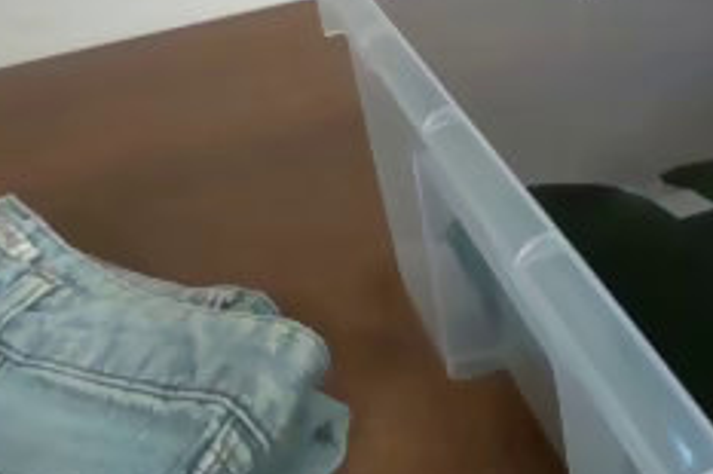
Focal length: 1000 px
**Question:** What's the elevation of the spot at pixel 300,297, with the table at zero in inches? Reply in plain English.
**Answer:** It's 0.0 in up.

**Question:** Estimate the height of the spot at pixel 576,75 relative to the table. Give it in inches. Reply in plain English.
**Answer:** Its height is 2.4 in.

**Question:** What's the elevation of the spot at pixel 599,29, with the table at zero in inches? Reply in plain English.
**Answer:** It's 3.1 in up.

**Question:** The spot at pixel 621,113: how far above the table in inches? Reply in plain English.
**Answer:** It's 1.6 in up.

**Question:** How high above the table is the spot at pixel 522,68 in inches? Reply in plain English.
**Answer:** It's 2.8 in up.

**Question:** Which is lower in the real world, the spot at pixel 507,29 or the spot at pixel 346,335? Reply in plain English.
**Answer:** The spot at pixel 346,335 is lower.

